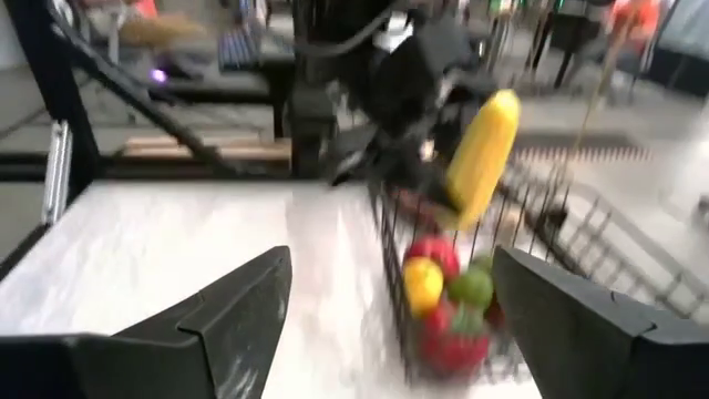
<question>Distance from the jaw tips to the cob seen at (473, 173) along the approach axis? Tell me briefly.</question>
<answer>Roughly 17.4 cm ahead of the tips.</answer>
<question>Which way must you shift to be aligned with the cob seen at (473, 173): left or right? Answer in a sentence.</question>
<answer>I'd say right.</answer>
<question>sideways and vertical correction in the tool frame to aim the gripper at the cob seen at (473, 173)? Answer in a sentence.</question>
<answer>Shift 7.8 cm to the right and 2.2 cm down.</answer>
